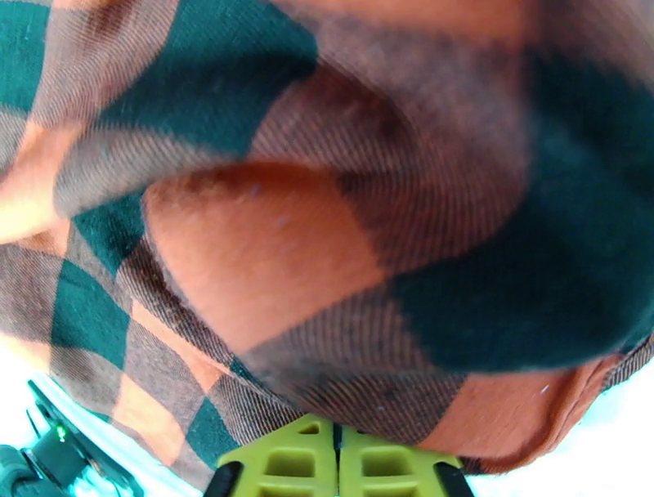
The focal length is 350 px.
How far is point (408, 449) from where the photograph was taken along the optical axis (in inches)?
2.64

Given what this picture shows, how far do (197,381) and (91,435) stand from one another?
0.249m

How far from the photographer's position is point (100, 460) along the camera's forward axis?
0.732 feet

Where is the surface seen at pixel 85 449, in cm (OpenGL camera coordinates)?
(-25.9, -20.6, -22.7)

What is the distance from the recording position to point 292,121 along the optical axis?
0.063 m

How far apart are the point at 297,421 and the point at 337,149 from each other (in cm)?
6.5

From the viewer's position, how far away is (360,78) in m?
0.060

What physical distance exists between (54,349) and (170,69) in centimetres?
14.7

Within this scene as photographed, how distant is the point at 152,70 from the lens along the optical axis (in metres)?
0.067

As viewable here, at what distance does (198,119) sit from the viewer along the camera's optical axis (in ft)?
0.216

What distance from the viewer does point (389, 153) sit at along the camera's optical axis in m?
0.061

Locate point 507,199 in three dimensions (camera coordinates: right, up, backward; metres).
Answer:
(0.032, 0.010, -0.059)

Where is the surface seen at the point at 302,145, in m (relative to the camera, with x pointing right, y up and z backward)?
(-0.006, 0.020, -0.064)

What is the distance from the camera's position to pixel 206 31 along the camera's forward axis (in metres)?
0.062

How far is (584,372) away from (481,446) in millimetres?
31

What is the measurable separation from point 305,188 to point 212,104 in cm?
2.8

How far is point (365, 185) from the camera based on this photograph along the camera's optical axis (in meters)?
0.064

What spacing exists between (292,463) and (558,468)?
0.306ft
